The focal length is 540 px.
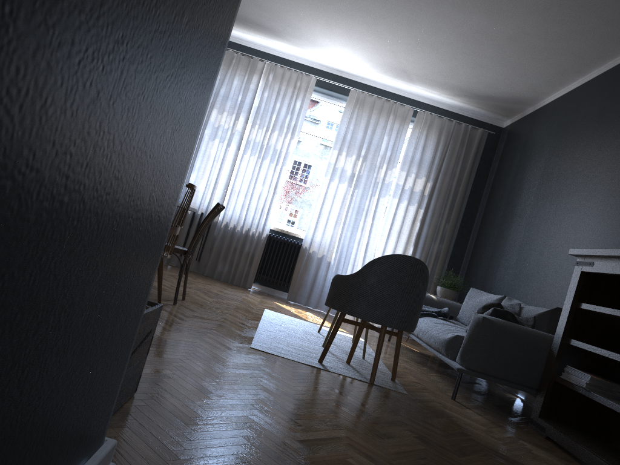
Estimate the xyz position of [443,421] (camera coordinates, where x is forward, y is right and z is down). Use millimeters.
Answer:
(2851, 709, 959)

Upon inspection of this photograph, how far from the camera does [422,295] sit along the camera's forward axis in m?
3.38

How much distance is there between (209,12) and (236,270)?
18.7 feet

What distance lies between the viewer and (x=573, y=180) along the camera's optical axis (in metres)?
4.71

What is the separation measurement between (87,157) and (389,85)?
21.6 feet

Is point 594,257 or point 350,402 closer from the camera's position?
point 350,402

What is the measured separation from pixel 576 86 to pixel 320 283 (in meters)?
3.49

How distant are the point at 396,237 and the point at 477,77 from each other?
2089 mm

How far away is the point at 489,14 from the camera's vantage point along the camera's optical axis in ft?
14.7

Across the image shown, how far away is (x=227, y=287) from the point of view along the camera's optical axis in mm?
6082

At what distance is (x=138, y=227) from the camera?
3.36 feet

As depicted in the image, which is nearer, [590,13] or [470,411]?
[470,411]

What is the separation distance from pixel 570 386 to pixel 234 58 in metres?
5.36

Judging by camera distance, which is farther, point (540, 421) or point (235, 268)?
point (235, 268)

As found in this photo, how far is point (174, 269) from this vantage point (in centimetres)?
630

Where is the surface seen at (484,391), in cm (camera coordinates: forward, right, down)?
(428, 139, 120)

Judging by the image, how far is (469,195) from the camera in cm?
696

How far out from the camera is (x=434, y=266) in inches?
267

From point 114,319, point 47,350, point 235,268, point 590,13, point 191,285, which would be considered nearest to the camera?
point 47,350

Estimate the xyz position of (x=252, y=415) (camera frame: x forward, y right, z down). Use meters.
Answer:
(2.03, -0.22, 0.66)

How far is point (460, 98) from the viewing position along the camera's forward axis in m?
6.59

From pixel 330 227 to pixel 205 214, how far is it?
1.55 m

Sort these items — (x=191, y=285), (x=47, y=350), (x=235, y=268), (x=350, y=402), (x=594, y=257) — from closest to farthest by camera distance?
1. (x=47, y=350)
2. (x=350, y=402)
3. (x=594, y=257)
4. (x=191, y=285)
5. (x=235, y=268)
